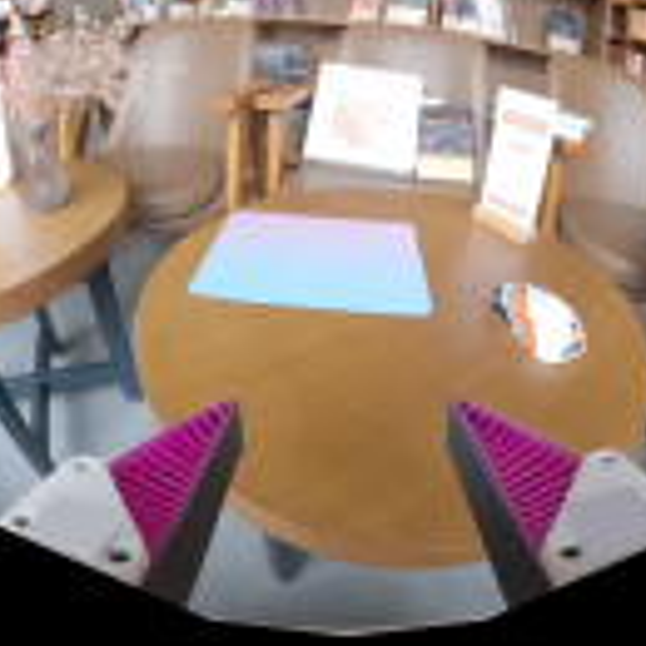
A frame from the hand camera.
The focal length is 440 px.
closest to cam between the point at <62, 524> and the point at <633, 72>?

The point at <62, 524>

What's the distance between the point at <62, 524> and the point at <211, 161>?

1137 millimetres

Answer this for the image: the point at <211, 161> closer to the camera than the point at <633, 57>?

Yes

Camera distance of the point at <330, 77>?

1045 millimetres

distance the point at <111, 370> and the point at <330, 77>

930 millimetres

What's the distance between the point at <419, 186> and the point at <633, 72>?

3068 millimetres

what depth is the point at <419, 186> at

999 millimetres

